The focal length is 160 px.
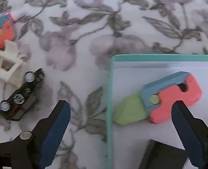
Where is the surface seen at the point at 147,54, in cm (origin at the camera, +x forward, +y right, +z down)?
(16.7, 4.6, -3.1)

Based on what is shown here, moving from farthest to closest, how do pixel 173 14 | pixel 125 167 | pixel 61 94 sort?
pixel 173 14 → pixel 61 94 → pixel 125 167

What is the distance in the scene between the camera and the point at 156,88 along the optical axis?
0.548 ft

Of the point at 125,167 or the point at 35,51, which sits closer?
the point at 125,167

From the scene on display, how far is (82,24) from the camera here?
215 millimetres

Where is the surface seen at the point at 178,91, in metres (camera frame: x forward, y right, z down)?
(0.164, 0.080, 0.009)

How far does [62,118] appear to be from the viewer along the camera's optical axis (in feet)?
0.330

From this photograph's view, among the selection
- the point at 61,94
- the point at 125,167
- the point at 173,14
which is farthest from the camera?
the point at 173,14

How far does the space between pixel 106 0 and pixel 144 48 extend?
100mm

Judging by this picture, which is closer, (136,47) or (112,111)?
(112,111)

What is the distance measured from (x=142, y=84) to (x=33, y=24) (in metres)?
0.178

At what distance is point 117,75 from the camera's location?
188mm

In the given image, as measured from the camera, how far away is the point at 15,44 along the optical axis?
0.571ft

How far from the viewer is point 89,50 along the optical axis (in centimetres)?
20.3

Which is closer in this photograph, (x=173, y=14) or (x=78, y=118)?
(x=78, y=118)

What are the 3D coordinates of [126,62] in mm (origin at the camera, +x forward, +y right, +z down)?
(178, 25, -24)

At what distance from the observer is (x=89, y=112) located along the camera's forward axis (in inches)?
7.14

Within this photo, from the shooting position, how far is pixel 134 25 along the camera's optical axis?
0.214 meters

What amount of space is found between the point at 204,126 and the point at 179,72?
0.359 feet

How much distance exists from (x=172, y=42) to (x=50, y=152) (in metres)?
0.200

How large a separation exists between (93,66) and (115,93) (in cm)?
4.3

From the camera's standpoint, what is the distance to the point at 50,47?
20.5cm

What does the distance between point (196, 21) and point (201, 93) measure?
13.1cm
